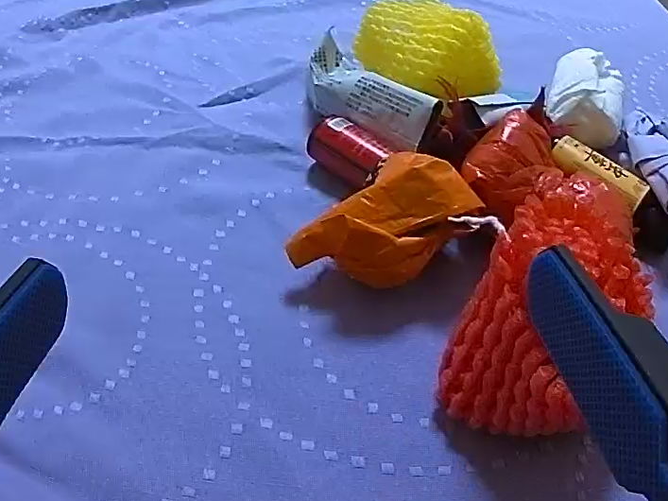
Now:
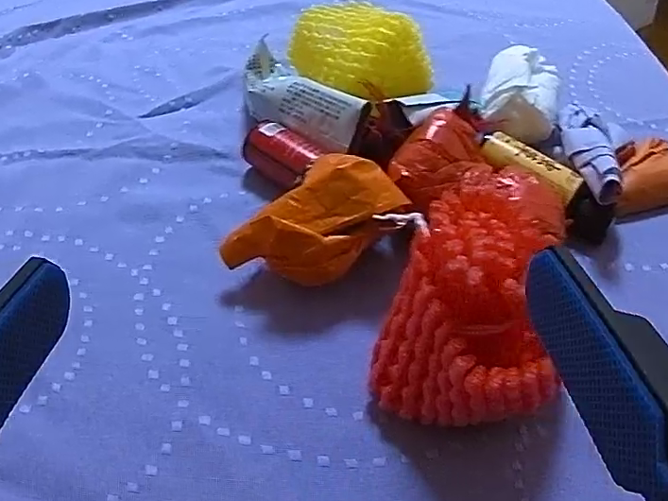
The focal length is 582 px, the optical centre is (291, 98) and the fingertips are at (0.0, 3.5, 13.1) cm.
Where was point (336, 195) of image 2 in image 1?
[412, 195]
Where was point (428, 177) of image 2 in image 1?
[503, 180]
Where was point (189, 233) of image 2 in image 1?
[251, 228]
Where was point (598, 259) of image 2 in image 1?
[660, 269]
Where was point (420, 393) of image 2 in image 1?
[494, 402]
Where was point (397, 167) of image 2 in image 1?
[471, 169]
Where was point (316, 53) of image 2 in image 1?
[386, 48]
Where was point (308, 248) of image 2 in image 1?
[381, 249]
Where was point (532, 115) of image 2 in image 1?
[600, 120]
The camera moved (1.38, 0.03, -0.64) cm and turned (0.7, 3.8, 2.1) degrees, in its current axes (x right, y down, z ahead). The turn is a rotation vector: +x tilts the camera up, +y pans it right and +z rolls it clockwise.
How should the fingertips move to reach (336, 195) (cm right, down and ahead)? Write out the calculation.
Match in image 1: (412, 195)
Lens distortion: small
Corrected for the turn = (412, 195) rotated by (-0.7, -3.8, -2.1) degrees = (376, 197)
Disparity in x = 376 − 336 = 40 px
Pixels from centre = 376 − 291 = 85 px
Depth = (focal length × move right − pixels from centre × move ahead) / disparity = (582 × 1.38 − 85 × (-0.64)) / 40 = (803.16 − (-54.4)) / 40 = 857.56 / 40 = 21.4 cm
Right of the camera = (x − centre x) × depth / focal length = (336 − 291) × 21.4 / 582 = 1.7 cm
Down from the camera = (y − centre y) × depth / focal length = (195 − 98) × 21.4 / 582 = 3.6 cm
From the fingertips = (right, down, depth) − fingertips = (1.7, 3.6, 21.4) − (0.0, 3.5, 13.1) = (1.7, 0.1, 8.3) cm
Would the fingertips close on that exact spot? no
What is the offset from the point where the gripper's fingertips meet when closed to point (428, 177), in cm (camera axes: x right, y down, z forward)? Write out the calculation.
Match in image 1: (503, 180)
Lens distortion: too large to triangulate
Depth by eye ≈ 21.2 cm
Right of the camera ≈ 5.1 cm
Down from the camera ≈ 3.0 cm
From the fingertips = (right, down, depth) − fingertips = (5.1, 3.0, 21.2) − (0.0, 3.5, 13.1) = (5.1, -0.5, 8.1) cm
Would the fingertips close on that exact spot? no
